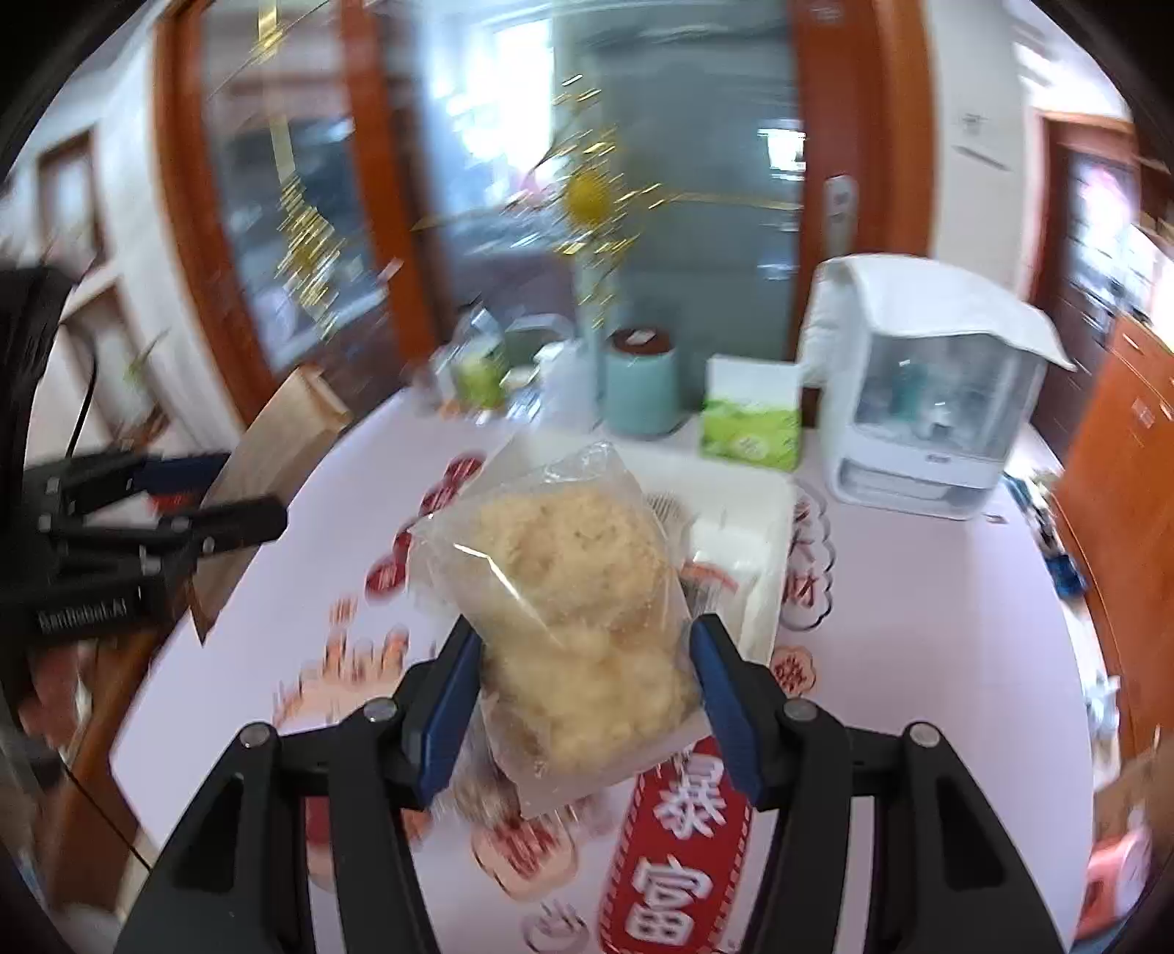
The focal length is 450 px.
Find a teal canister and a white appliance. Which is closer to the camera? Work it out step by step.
Teal canister: pixel (642, 392), depth ≈ 57.3 cm
White appliance: pixel (935, 359), depth ≈ 34.8 cm
Compare the depths: 34.8 < 57.3
Closer to the camera: white appliance
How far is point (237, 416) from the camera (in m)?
1.014
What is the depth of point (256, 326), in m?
0.895
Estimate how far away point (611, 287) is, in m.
0.604
